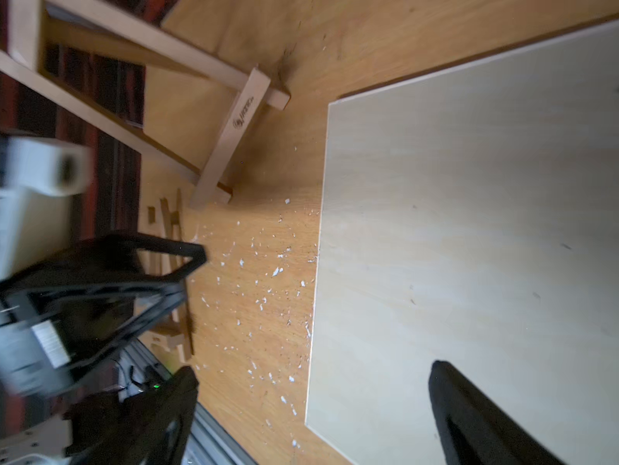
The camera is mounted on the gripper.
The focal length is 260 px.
Check: the surface at (297, 181) nearer than 50cm to camera?
=> yes
The surface at (75, 299) is how far from the surface at (231, 411) in cm? Tell me briefly.
=> Best guess: 30cm.
What distance separates the surface at (68, 35) from the camera in cm? Tell me briefly.
=> About 25cm.
closest to cam between the surface at (75, 299) and the surface at (231, 411)? Tell me briefly.
=> Closer: the surface at (75, 299)
Now determine: the surface at (436, 90) or the surface at (1, 135), which is farther from the camera? Answer in a sentence.
=> The surface at (436, 90) is the farther one.
